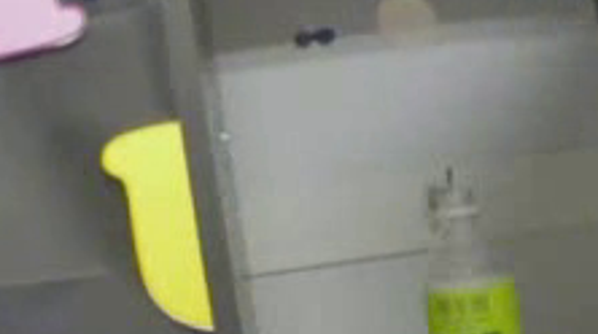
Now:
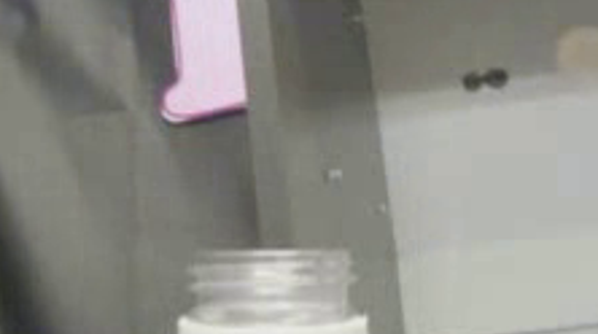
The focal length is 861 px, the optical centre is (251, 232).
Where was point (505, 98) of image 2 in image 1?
[331, 54]
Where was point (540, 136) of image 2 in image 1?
[351, 86]
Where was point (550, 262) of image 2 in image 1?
[372, 198]
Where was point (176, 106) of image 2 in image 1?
out of view
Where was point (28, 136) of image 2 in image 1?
out of view
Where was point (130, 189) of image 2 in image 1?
out of view
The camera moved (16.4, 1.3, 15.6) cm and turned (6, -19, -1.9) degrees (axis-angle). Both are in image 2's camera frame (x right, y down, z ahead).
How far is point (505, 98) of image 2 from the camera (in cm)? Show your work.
In image 1: (331, 54)
Lens distortion: too large to triangulate
Depth ≈ 68.0 cm
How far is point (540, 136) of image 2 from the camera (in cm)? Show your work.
In image 1: (351, 86)
Lens distortion: too large to triangulate
Depth ≈ 66.7 cm
